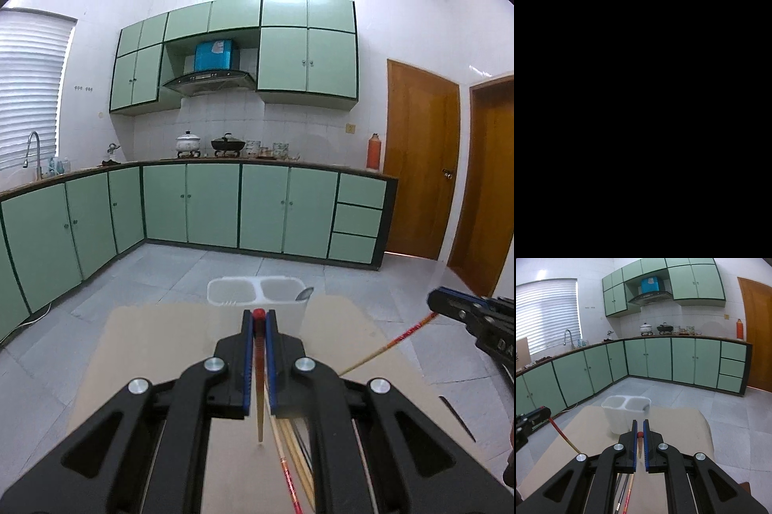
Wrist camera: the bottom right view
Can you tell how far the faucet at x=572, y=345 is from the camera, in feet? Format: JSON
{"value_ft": 5.6}
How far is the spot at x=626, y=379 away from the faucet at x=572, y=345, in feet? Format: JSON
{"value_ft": 4.0}
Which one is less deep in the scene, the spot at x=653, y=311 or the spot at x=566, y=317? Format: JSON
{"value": "spot at x=566, y=317"}
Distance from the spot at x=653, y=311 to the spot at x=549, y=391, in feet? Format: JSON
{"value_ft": 7.6}
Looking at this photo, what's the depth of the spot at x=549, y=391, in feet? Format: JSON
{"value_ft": 3.9}
